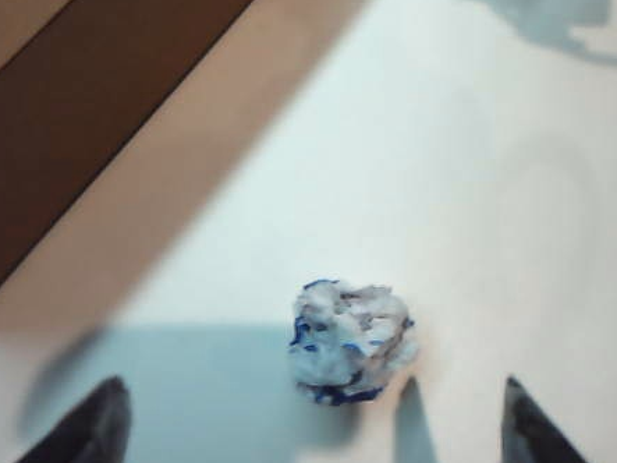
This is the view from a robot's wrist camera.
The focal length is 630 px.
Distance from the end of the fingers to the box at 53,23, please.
It measures 9.9 centimetres.
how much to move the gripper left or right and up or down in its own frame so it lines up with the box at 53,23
Move the gripper 6.1 centimetres left and 3.6 centimetres up.
